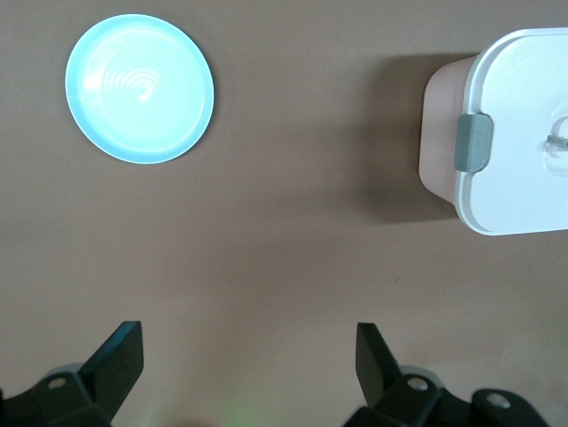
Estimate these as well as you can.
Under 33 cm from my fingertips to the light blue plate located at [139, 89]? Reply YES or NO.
NO

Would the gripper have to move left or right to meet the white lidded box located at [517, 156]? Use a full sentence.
To grasp the white lidded box located at [517, 156], the jaws have to slide right.

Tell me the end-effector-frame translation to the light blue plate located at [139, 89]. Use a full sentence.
The hand-frame displacement from the fingertips to the light blue plate located at [139, 89] is 166 mm left, 188 mm up and 333 mm forward.

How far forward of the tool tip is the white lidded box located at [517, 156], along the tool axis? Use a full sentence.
Counting only the direction the gripper points, the white lidded box located at [517, 156] is ahead of the jaw tips by 267 mm.

